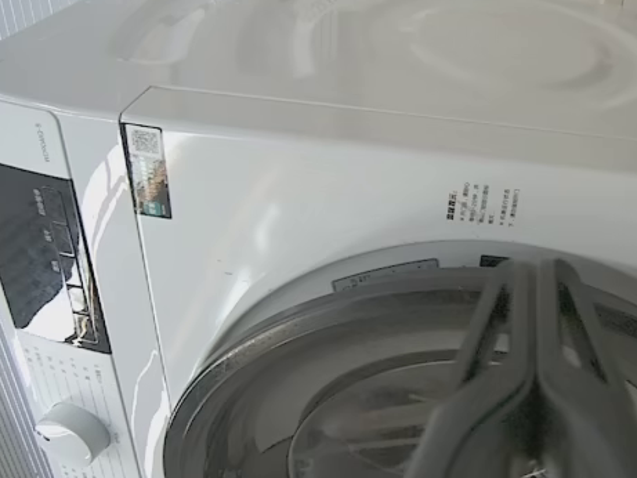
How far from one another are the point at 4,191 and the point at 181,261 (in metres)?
0.134

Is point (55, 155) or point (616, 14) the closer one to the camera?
point (55, 155)

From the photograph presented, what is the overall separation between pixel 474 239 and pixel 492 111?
93mm

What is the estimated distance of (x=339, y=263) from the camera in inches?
18.53

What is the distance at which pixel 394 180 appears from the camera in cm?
42.8

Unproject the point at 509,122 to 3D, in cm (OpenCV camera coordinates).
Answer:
(12.5, -7.8, 43.8)

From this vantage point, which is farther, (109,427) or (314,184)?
(109,427)

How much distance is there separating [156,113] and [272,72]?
0.298ft

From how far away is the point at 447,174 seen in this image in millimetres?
416

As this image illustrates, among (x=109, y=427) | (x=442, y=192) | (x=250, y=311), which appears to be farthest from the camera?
(x=109, y=427)

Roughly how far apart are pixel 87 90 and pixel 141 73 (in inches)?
1.47

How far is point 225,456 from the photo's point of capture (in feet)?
1.820

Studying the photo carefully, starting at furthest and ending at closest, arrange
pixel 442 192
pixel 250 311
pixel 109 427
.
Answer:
pixel 109 427 > pixel 250 311 > pixel 442 192

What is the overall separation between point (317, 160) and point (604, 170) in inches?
7.07

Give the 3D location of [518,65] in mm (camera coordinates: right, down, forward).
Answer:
(158, -141, 523)

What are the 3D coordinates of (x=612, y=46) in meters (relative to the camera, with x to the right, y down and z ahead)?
(0.265, -0.177, 0.569)

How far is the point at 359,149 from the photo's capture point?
1.386ft

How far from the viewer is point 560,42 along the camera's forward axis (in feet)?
1.875

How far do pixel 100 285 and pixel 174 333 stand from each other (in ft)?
0.209

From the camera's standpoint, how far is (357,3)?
651mm

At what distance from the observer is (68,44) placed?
557 mm

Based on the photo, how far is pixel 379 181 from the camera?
43.1 centimetres
